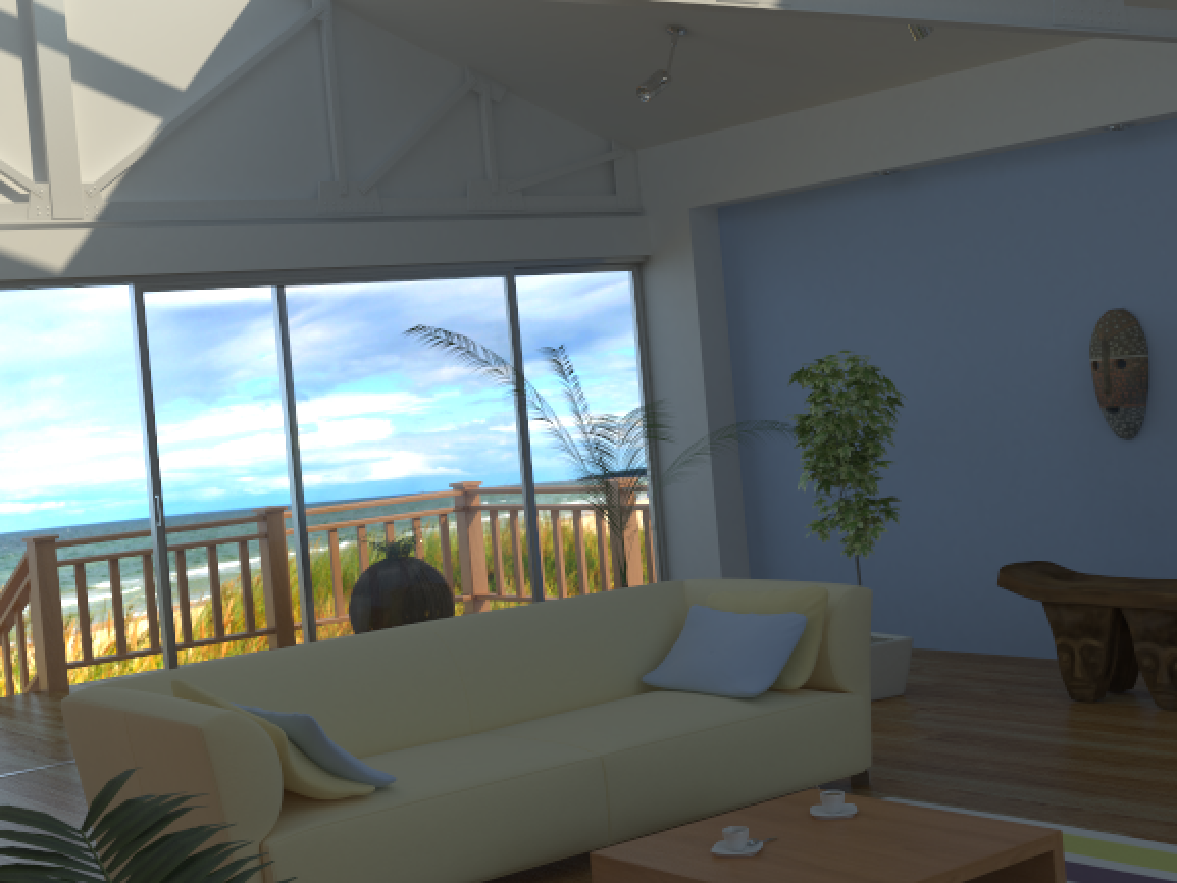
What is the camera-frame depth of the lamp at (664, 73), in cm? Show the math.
Edge pixels: (681, 25), (642, 103)
Physical size parallel to the image plane ~ 38.3 cm
Size in the image = sqrt((681 - 642)**2 + (103 - 25)**2) = 87 px
Focal length ~ 1810 px
Depth = focal length * physical size / size in the image = 1810 * 38.3 / 87 = 796.8 cm
